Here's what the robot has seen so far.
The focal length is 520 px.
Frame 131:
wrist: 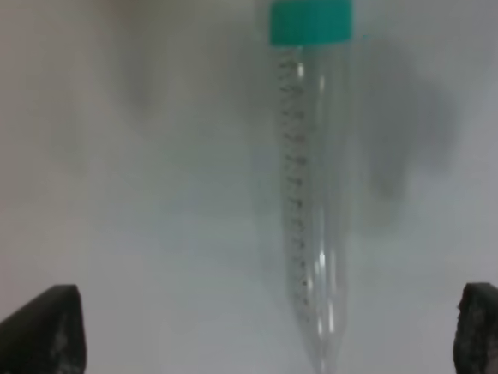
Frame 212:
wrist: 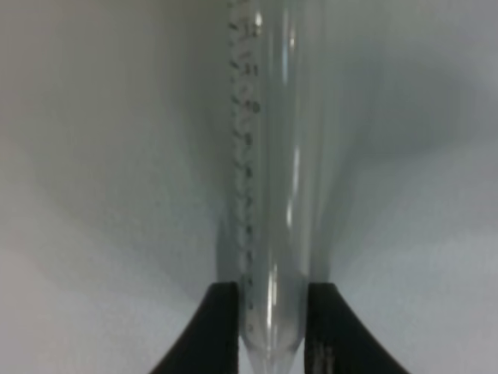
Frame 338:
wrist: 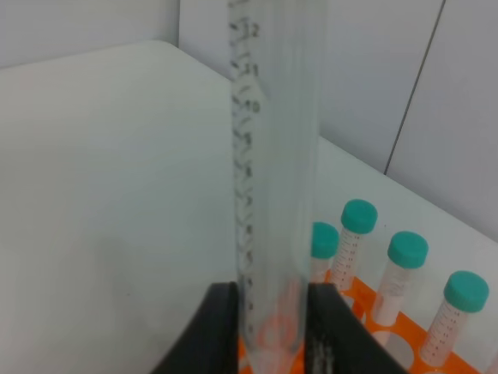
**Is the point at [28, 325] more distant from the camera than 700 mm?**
No

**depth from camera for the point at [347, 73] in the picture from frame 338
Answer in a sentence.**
Along the camera's viewing axis, the point at [347, 73] in the picture from frame 338 is 577 mm out.

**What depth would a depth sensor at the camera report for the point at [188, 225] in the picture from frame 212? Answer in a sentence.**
As far as I can tell, the point at [188, 225] in the picture from frame 212 is 120 mm from the camera.

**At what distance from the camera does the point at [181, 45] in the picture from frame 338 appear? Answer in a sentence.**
As far as I can tell, the point at [181, 45] in the picture from frame 338 is 802 mm from the camera.

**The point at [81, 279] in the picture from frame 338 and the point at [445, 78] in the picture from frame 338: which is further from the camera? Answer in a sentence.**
In terms of distance to the camera, between the point at [81, 279] in the picture from frame 338 and the point at [445, 78] in the picture from frame 338 the larger belongs to the point at [445, 78] in the picture from frame 338.

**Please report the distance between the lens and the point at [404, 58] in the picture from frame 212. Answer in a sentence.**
From where the picture was taken, the point at [404, 58] in the picture from frame 212 is about 101 mm away.

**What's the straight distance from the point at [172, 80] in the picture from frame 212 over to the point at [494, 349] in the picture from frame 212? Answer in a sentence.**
From the point at [172, 80] in the picture from frame 212 to the point at [494, 349] in the picture from frame 212 it is 77 mm.

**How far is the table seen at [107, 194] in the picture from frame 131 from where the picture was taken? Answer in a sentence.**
The camera depth at the table seen at [107, 194] in the picture from frame 131 is 165 mm.

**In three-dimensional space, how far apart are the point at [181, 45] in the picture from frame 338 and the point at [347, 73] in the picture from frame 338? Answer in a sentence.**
The vector from the point at [181, 45] in the picture from frame 338 to the point at [347, 73] in the picture from frame 338 has a length of 322 mm.

